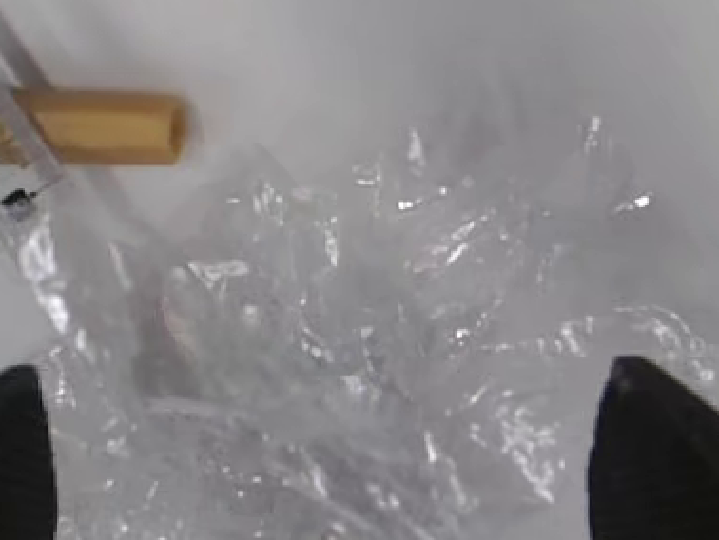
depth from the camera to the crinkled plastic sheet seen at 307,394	190 mm
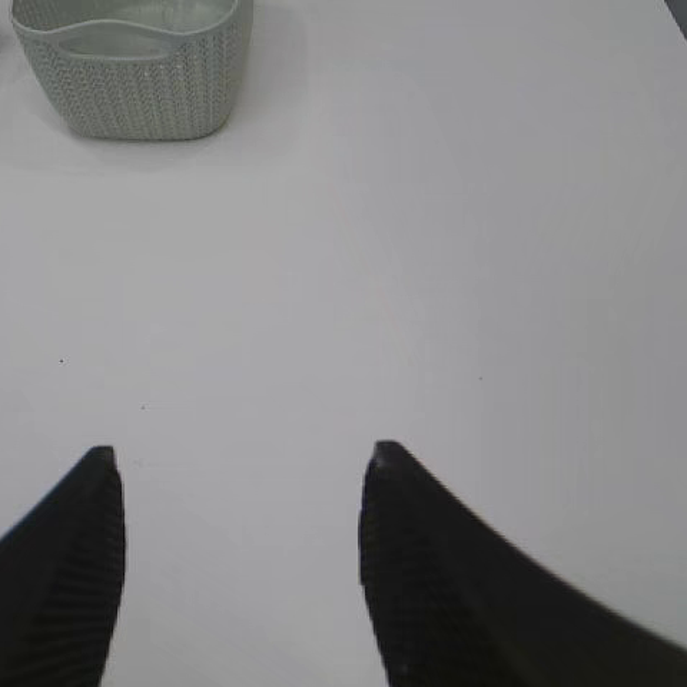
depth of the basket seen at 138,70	449 mm
